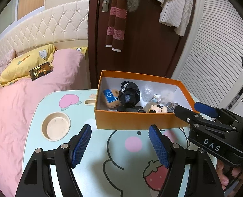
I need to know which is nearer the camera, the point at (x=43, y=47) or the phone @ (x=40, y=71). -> the phone @ (x=40, y=71)
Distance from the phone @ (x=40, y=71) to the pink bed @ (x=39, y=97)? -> 22.0 cm
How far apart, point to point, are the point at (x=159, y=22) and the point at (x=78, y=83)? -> 73.1 cm
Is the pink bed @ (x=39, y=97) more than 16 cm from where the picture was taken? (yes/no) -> yes
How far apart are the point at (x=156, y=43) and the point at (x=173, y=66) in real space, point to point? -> 28.8 cm
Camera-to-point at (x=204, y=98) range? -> 50.7 cm
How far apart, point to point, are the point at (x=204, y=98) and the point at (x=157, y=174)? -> 64.6 cm
